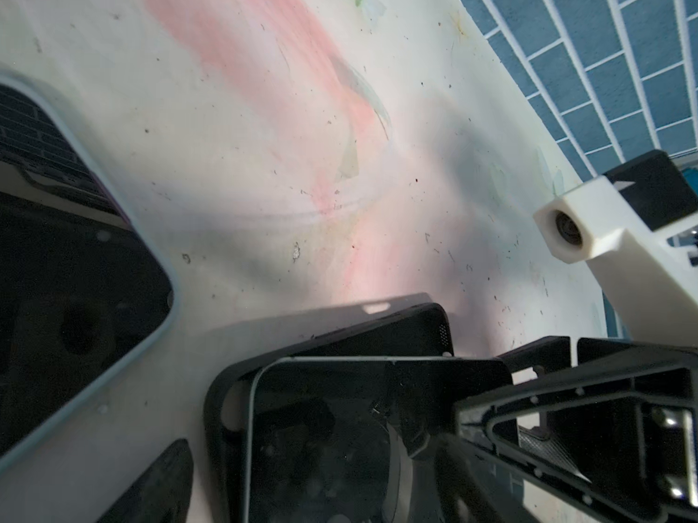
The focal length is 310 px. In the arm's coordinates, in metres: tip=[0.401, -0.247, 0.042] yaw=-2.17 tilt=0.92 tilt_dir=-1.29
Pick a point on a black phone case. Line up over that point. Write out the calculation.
Black phone case: pixel (389, 324)
Where the gripper would land: (291, 444)
Offset right in the image ≈ 0.070 m
Offset up in the image ≈ 0.037 m
Image right, in the arm's axes = (cos(yaw), sin(yaw)) = (cos(-2.17), sin(-2.17)) = (-0.564, -0.826)
Image up, in the arm's axes = (-sin(yaw), cos(yaw)) = (0.826, -0.564)
Move = offset right × image right + offset up × image up = 0.070 × (-0.564, -0.826) + 0.037 × (0.826, -0.564) = (-0.009, -0.079) m
New position = tip + move = (0.401, -0.247) + (-0.009, -0.079) = (0.392, -0.326) m
Distance to move = √((-0.009)² + (-0.079)²) = 0.080 m
Lined up already (within 0.02 m)? 0.080 ≥ 0.02, so no
